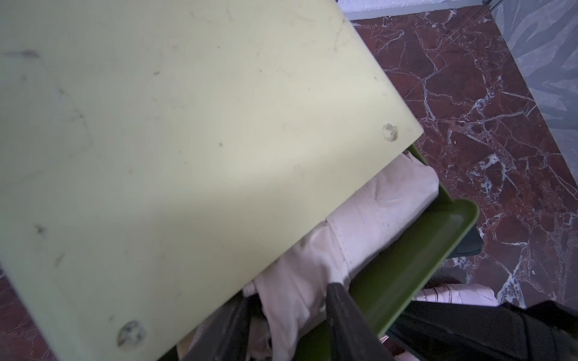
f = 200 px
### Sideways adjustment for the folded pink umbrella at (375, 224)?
2 inches to the right

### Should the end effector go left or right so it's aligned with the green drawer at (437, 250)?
right

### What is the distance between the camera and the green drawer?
4 inches

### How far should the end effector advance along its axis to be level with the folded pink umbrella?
1 inch

